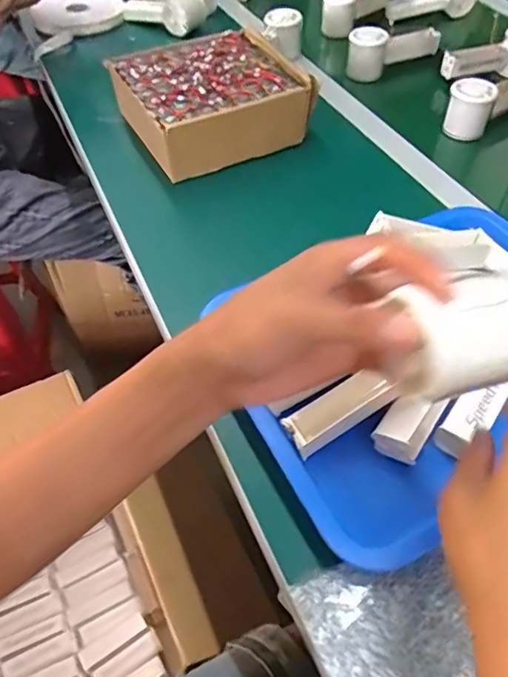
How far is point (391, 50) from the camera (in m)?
0.828
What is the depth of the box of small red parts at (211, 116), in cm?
68.8
